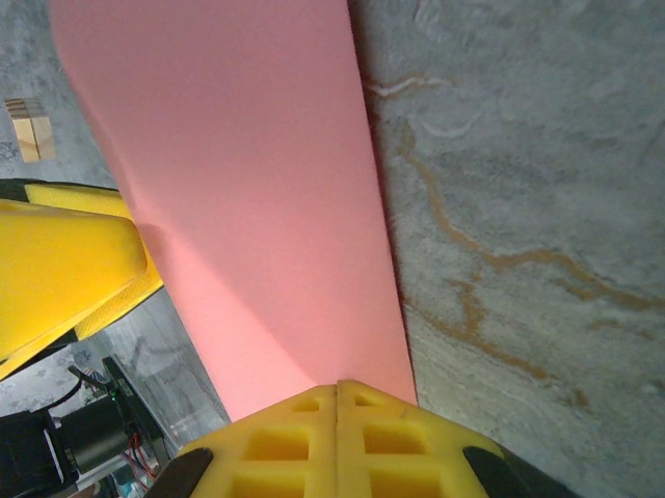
Please report the distance between the lens and point [395, 446].
(1) 7.2 cm
(2) 13.3 cm

1

Which is further off, point [144, 326] or point [74, 251]?
(1) point [144, 326]
(2) point [74, 251]

1

Is point [282, 313] nearer the camera than point [308, 52] is?
(1) No
(2) Yes

1

Give the depth of point [419, 408] relative to the camera.
(1) 15.5 cm
(2) 31.4 cm
(3) 3.8 cm
(4) 7.7 cm

4

Compute the norm of the vector from point [419, 408] to point [395, 446]. Report lengths in centimeters.

0.9 cm.

Estimate how far from the lens point [414, 334] is.
(1) 14.7 cm
(2) 7.1 cm

2

distance from point [74, 251] to point [414, 334]?
(1) 1.0 cm
(2) 3.9 cm
(3) 7.9 cm
(4) 2.0 cm

3

